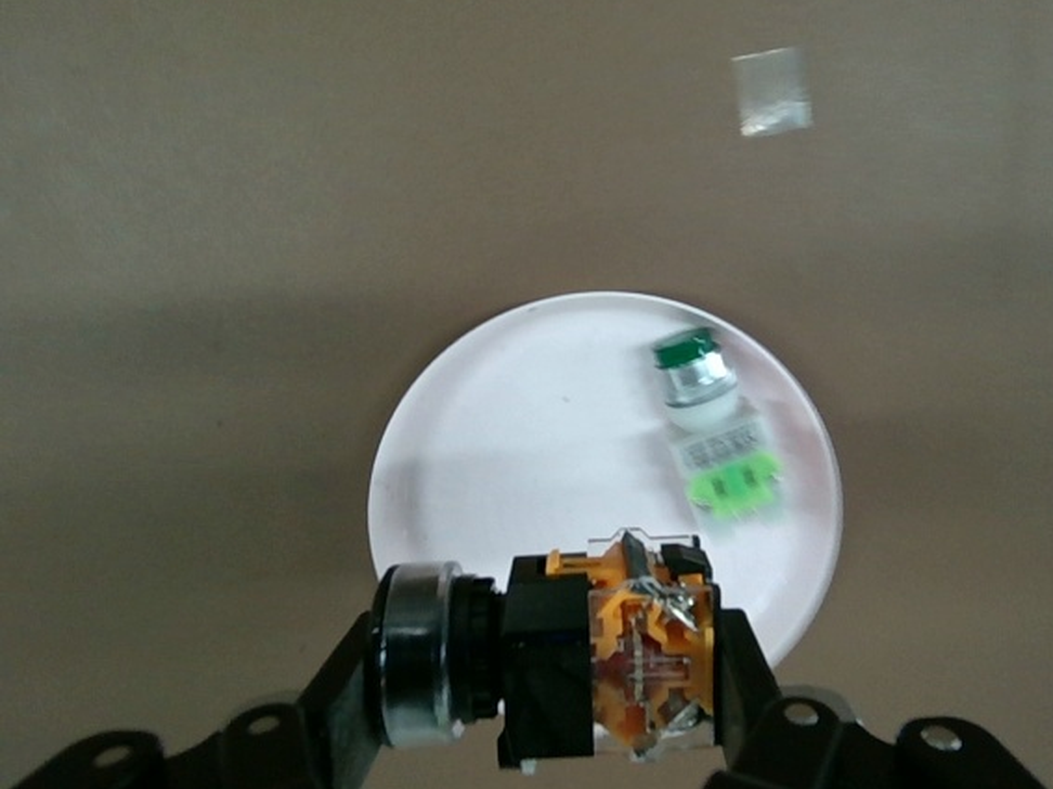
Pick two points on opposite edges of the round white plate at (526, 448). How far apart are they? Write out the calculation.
Actual size ≈ 17.6 cm
Edges: (397, 407), (840, 509)
Size in pixels = √((840 − 397)² + (509 − 407)²) = 455 px
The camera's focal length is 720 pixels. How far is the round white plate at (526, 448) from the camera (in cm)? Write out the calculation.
Depth = focal length × actual size / size in pixels = 720 × 17.6 / 455 = 27.9 cm
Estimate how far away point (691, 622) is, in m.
0.137
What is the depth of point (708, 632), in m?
0.138
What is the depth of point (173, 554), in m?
0.299
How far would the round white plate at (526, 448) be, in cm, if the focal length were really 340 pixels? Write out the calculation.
Depth = focal length × actual size / size in pixels = 340 × 17.6 / 455 = 13.2 cm
